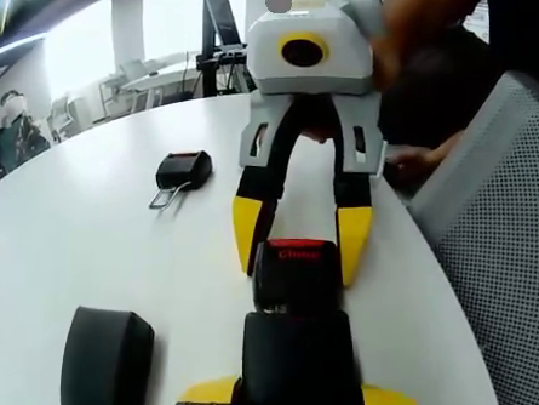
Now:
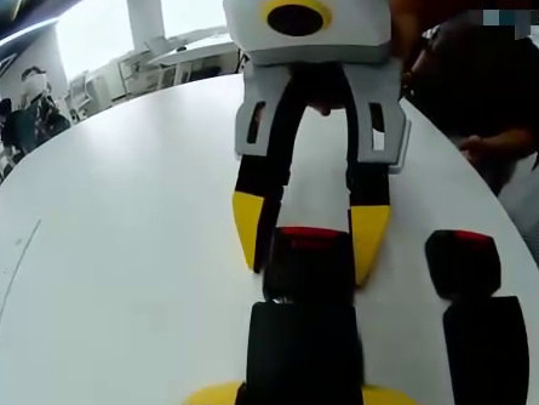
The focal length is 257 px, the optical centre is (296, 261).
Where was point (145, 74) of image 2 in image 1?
[125, 97]
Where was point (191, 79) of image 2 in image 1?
[164, 103]
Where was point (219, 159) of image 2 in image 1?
[121, 188]
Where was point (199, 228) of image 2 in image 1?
[86, 249]
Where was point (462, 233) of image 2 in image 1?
[288, 239]
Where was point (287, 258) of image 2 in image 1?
moved
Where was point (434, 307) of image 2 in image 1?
hidden
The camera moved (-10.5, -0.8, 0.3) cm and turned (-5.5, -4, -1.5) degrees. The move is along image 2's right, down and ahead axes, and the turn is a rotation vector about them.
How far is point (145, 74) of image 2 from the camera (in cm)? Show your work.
In image 1: (125, 97)
Lens distortion: too large to triangulate
Depth by eye ≈ 258.5 cm
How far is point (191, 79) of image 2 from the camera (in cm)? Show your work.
In image 1: (164, 103)
Lens distortion: too large to triangulate
Depth by eye ≈ 161.5 cm
